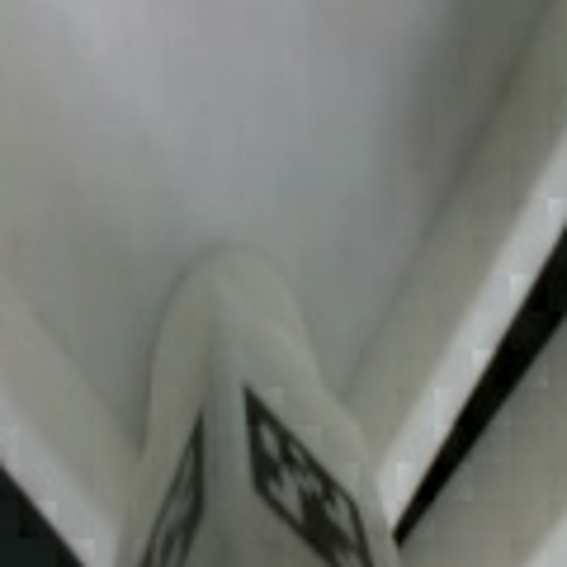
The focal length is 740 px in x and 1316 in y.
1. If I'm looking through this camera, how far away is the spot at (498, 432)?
0.163 metres
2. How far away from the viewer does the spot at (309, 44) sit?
0.145 metres
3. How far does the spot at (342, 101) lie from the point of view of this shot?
0.147 metres
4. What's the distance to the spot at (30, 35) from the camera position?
0.138 metres
